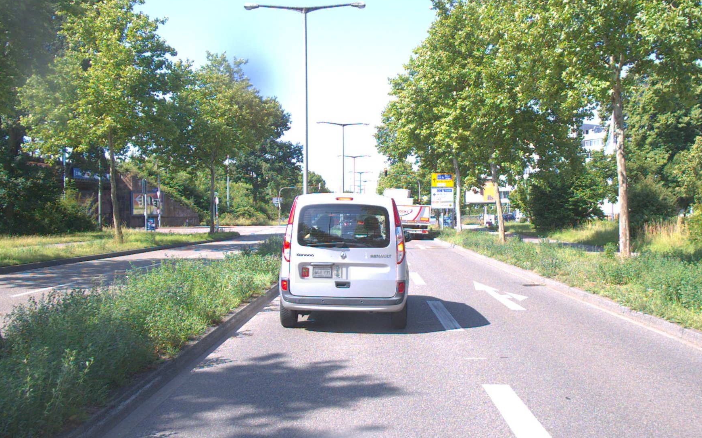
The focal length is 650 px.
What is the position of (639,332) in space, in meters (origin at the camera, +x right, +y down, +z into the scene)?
(3.94, 1.47, 8.77)

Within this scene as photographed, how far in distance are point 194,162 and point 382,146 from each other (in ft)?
57.3

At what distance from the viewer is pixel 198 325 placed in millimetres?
7516

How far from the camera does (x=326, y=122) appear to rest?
65416 mm

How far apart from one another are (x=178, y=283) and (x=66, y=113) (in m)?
21.4

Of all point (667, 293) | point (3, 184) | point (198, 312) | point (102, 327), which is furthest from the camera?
point (3, 184)

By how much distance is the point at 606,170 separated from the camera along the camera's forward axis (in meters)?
55.6

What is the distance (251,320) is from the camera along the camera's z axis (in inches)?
351

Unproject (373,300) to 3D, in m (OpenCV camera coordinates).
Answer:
(0.28, 0.96, 8.04)

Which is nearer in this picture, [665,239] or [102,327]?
[102,327]

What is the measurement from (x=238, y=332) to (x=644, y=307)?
620 cm

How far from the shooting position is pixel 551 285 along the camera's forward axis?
14903mm

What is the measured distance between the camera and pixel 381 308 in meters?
7.95

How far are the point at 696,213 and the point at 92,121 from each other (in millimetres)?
25170

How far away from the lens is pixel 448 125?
42274mm

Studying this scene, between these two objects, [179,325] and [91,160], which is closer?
[179,325]

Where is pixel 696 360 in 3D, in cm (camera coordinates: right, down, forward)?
(375, 146, 695)

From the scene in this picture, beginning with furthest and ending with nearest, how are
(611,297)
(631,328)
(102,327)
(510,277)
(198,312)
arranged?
(510,277) → (611,297) → (631,328) → (198,312) → (102,327)

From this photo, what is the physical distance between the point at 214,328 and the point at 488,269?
12.8 m

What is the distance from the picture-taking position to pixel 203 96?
47.0 m

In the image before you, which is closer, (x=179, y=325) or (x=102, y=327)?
(x=102, y=327)

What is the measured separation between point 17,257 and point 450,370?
17344 millimetres

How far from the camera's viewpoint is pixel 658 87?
51.1 ft
